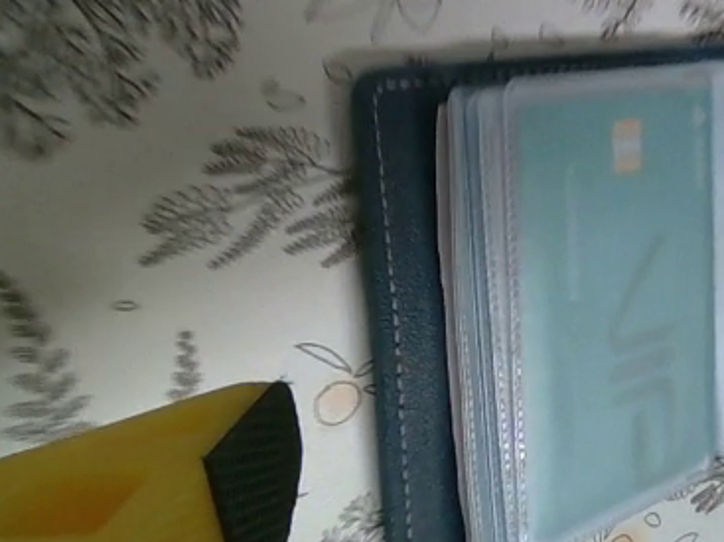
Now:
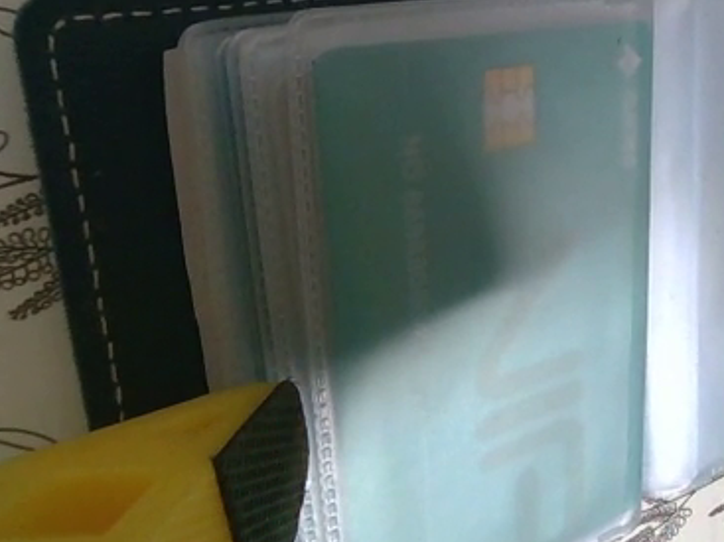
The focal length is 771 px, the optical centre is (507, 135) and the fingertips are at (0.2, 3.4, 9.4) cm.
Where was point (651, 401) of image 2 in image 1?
[718, 370]
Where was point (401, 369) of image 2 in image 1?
[563, 324]
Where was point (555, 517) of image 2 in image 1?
[658, 455]
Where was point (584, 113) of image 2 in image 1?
[671, 145]
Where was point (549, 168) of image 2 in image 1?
[650, 188]
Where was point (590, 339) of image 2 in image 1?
[677, 315]
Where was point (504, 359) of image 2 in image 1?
[624, 324]
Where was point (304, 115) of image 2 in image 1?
[512, 146]
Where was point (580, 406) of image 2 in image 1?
[672, 368]
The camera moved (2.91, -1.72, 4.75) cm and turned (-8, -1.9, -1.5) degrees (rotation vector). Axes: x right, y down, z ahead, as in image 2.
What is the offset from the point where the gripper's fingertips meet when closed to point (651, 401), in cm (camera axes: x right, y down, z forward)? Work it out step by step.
Match in image 1: (718, 370)
Lens distortion: small
With the camera's turn undone = (718, 370) rotated by (8, 1.9, 1.5) degrees = (734, 264)
Parallax in y = 264 - 401 = -137 px
Pixels from centre = 264 - 135 = 129 px
Depth = (focal length · move down - pixels from centre · move ahead) / parallax = (771 · (-1.72) - 129 · 4.75) / (-137) = (-1326.12 - 612.75) / (-137) = -1938.87 / (-137) = 14.2 cm
Right of the camera = (x - centre x) · depth / focal length = (651 - 507) · 14.2 / 771 = 2.7 cm
Down from the camera = (y - centre y) · depth / focal length = (401 - 135) · 14.2 / 771 = 4.9 cm
From the fingertips = (right, down, depth) - fingertips = (2.7, 4.9, 14.2) - (0.2, 3.4, 9.4) = (2.5, 1.5, 4.8) cm
Between the fingers? no
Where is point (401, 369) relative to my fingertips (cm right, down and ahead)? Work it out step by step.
Match in image 1: (563, 324)
Lens distortion: small
With the camera's turn undone = (563, 324) rotated by (8, 1.9, 1.5) degrees = (584, 215)
Parallax in x = 584 - 401 = 183 px
Pixels from centre = 584 - 507 = 77 px
Depth = (focal length · move right - pixels from centre · move ahead) / parallax = (771 · 2.91 - 77 · 4.75) / 183 = (2243.61 - 365.75) / 183 = 1877.86 / 183 = 10.3 cm
Right of the camera = (x - centre x) · depth / focal length = (401 - 507) · 10.3 / 771 = -1.4 cm
Down from the camera = (y - centre y) · depth / focal length = (369 - 135) · 10.3 / 771 = 3.1 cm
From the fingertips = (right, down, depth) - fingertips = (-1.4, 3.1, 10.3) - (0.2, 3.4, 9.4) = (-1.6, -0.3, 0.9) cm
Between the fingers? maybe
